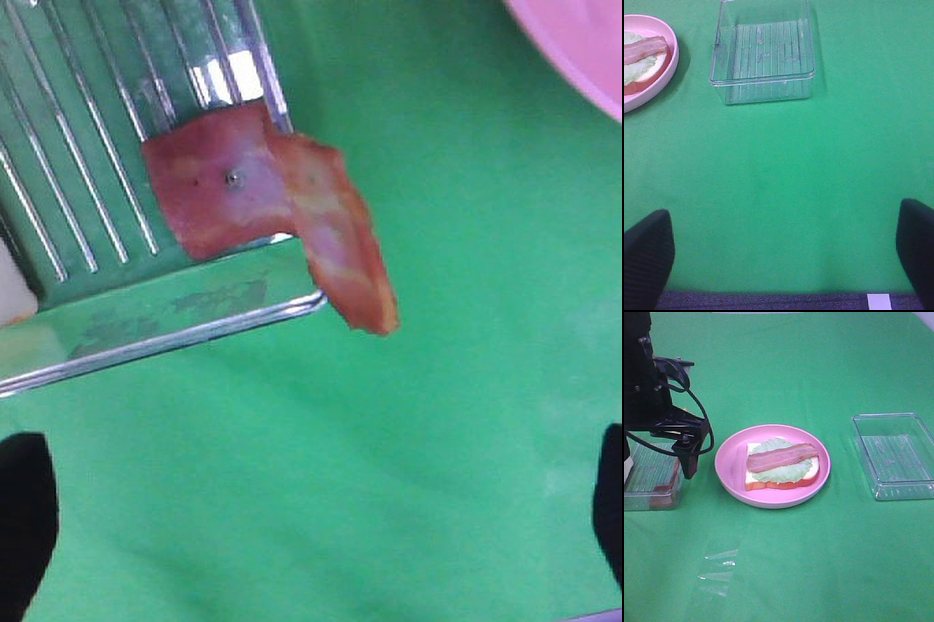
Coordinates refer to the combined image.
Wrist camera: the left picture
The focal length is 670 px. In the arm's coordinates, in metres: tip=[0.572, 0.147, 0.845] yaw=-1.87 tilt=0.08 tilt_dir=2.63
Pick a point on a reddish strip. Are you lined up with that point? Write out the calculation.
Reddish strip: pixel (231, 185)
Going straight down, the gripper lands at: (325, 311)
Error right in the image ~ -0.030 m
Error up in the image ~ 0.020 m
Image right, in the arm's axes = (cos(yaw), sin(yaw)) = (cos(-1.87), sin(-1.87)) = (-0.295, -0.956)
Image up, in the arm's axes = (-sin(yaw), cos(yaw)) = (0.956, -0.295)
Move = error right * image right + error up * image up = -0.030 * (-0.295, -0.956) + 0.020 * (0.956, -0.295) = (0.028, 0.023) m
Target = tip + move = (0.572, 0.147) + (0.028, 0.023) = (0.600, 0.170) m
Distance to move = sqrt(0.028**2 + 0.023**2) = 0.036 m
Lined up (within 0.02 m)? 0.036 >= 0.02, so no
